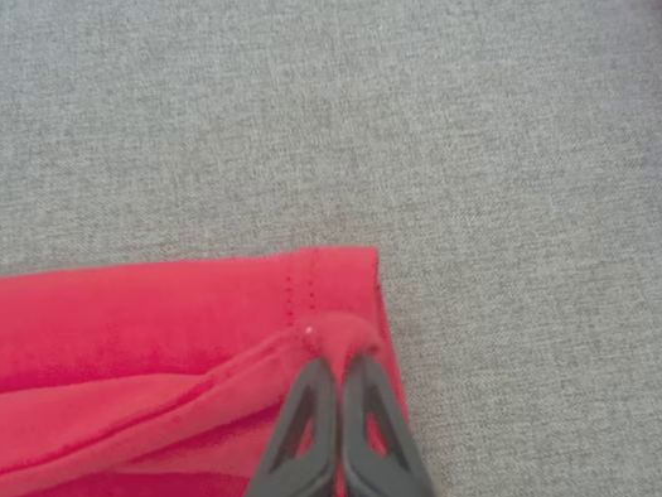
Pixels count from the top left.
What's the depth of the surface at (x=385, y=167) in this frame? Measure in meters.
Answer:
Close to 0.183 meters.
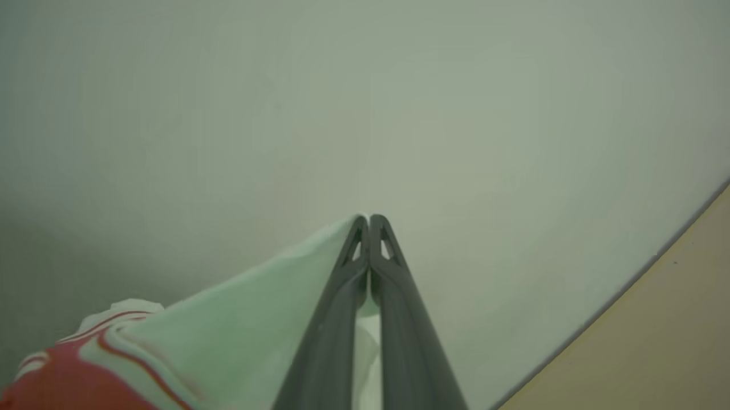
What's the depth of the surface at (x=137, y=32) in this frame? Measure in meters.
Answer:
Close to 0.314 meters.
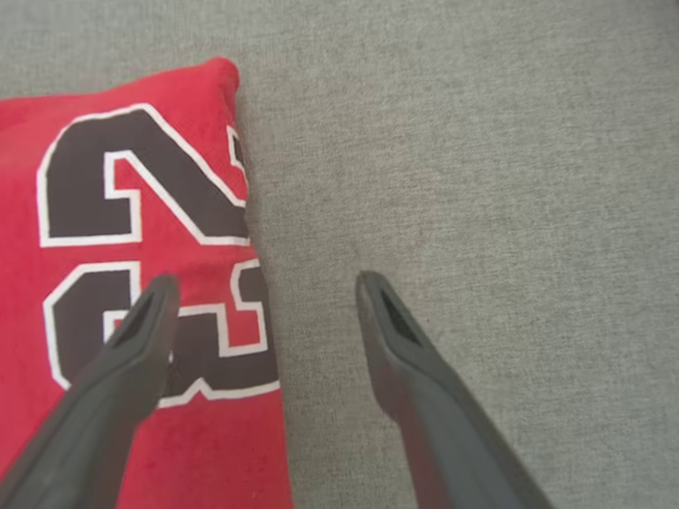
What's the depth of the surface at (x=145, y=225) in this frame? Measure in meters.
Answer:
Close to 0.131 meters.
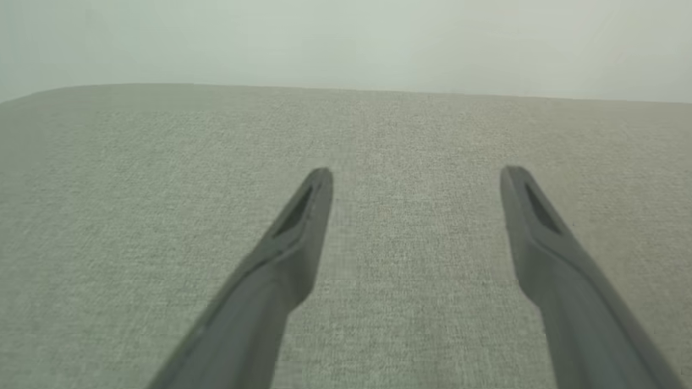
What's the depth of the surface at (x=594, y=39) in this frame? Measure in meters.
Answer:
Close to 0.505 meters.
